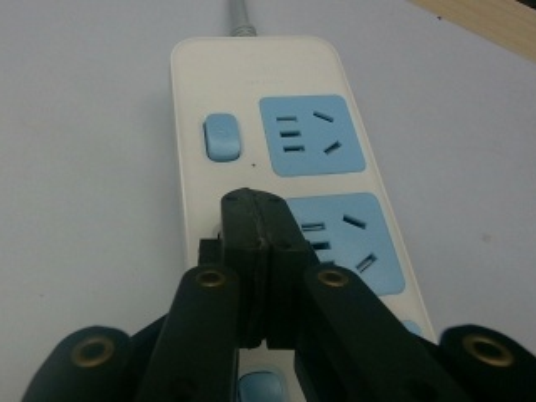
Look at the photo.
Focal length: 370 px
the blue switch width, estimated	1.2 centimeters
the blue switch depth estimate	12.5 centimeters
